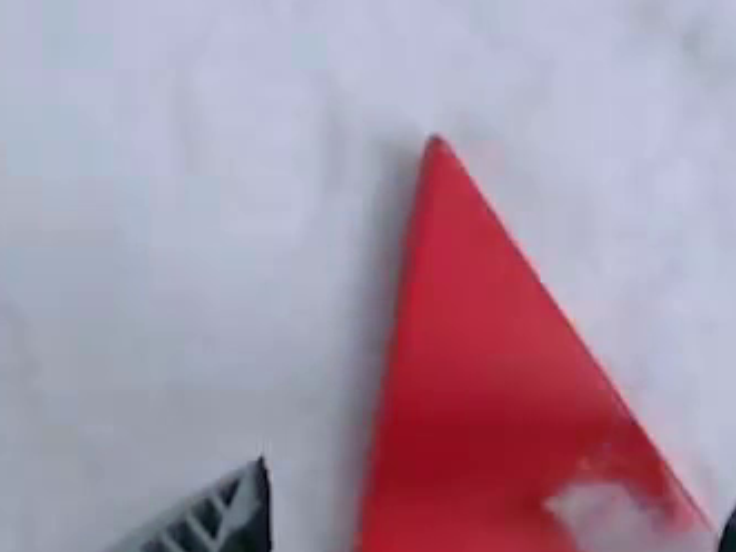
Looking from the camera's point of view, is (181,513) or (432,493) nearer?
(181,513)

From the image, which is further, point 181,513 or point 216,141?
point 216,141

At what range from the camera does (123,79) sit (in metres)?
0.129

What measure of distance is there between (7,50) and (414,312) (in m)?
0.062

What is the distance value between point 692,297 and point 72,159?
0.278 feet

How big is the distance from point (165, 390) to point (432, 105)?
0.052 meters

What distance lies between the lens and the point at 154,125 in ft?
0.428

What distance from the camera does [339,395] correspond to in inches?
5.42

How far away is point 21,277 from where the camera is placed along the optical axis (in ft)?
0.434

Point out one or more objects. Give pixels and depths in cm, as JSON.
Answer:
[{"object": "red triangle", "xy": [481, 517], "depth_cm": 13.2}]

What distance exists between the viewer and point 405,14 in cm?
13.0

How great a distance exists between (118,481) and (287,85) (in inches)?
2.32

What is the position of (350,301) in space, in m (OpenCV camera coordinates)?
(-0.002, 0.003, 0.136)

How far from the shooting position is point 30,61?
0.128 metres

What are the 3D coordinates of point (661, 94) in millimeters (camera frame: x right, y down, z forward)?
(38, -23, 134)

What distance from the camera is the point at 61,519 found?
0.453 ft

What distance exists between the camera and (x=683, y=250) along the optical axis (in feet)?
0.450
